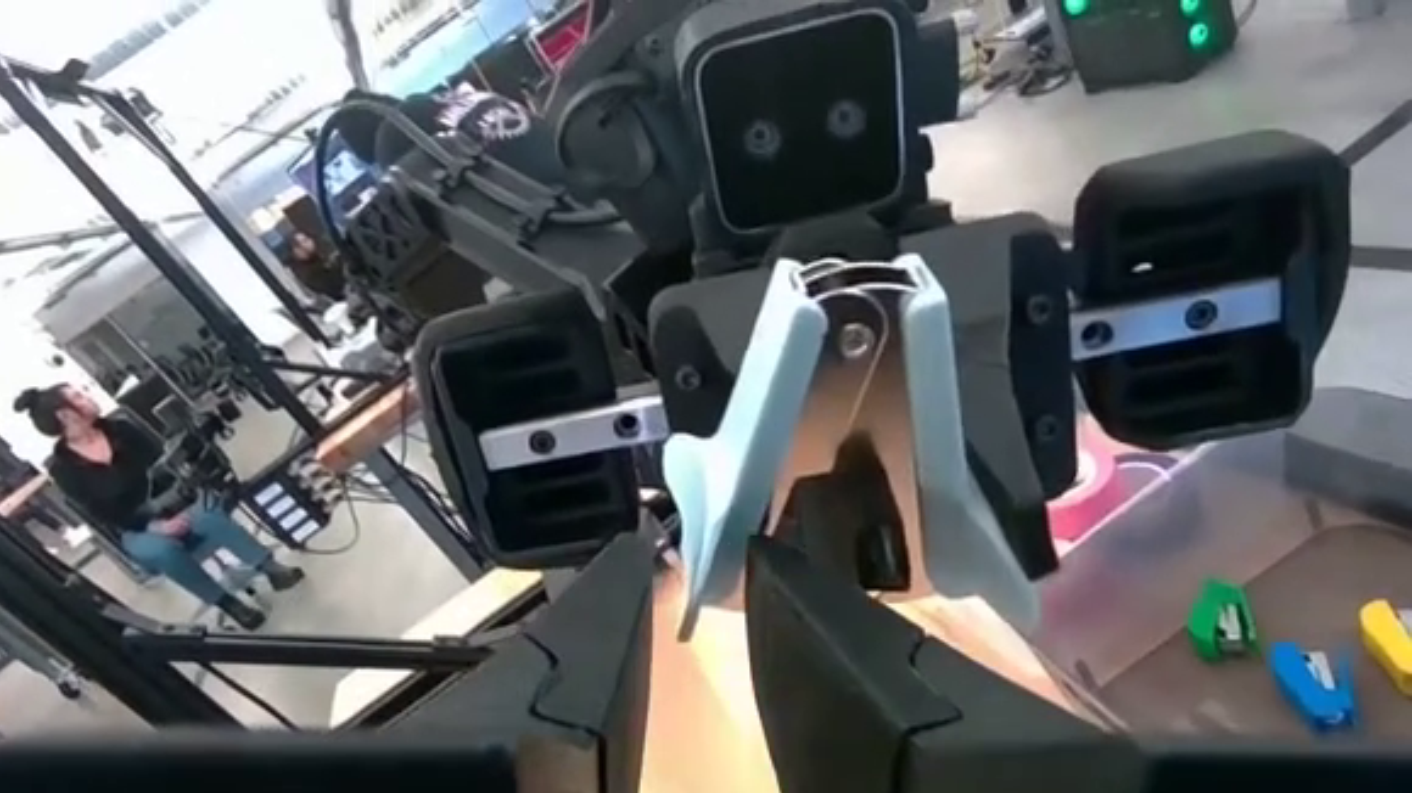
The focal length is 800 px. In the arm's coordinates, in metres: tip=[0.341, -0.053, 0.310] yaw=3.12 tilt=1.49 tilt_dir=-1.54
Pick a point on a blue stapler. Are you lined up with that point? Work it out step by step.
Blue stapler: at (1310, 677)
Where the gripper would land if lowered straight down: (705, 569)
Gap right in the picture ≈ 0.141 m
Gap up in the picture ≈ 0.170 m (measured in the arm's xy plane; from this camera angle, the point appears below the landing spot)
Picture right, in the arm's axes = (cos(yaw), sin(yaw)) = (cos(3.12), sin(3.12)) = (-1.000, 0.022)
Picture up, in the arm's axes = (-sin(yaw), cos(yaw)) = (-0.022, -1.000)
Move = gap right × picture right + gap up × picture up = 0.141 × (-1.000, 0.022) + 0.170 × (-0.022, -1.000) = (-0.145, -0.167) m
Target = tip + move = (0.341, -0.053) + (-0.145, -0.167) = (0.196, -0.220) m
Distance to move = √((-0.145)² + (-0.167)²) = 0.221 m
Lined up (within 0.02 m)? 0.221 ≥ 0.02, so no
